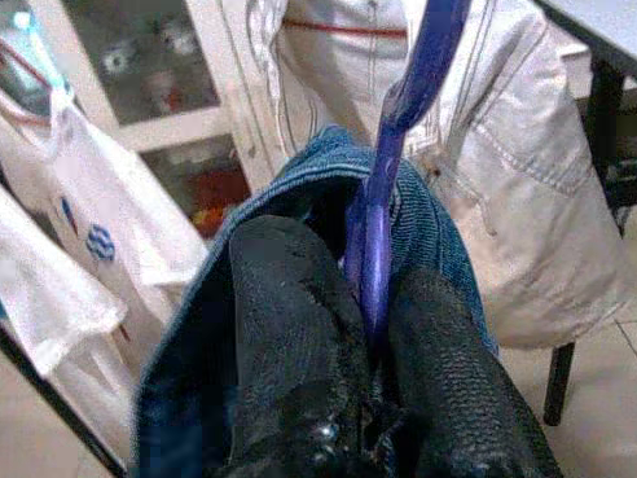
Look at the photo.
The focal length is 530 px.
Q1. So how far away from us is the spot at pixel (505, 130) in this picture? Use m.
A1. I'd say 0.474 metres.

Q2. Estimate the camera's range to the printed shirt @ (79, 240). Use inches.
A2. 23.7 inches from the camera.

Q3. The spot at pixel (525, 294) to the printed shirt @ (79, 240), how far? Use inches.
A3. ~19.7 inches

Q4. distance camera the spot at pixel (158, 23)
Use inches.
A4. The spot at pixel (158, 23) sits about 41.7 inches away.

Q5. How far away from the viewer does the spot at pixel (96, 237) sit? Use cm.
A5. Around 58.3 centimetres.

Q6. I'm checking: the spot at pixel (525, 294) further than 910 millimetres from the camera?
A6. No.

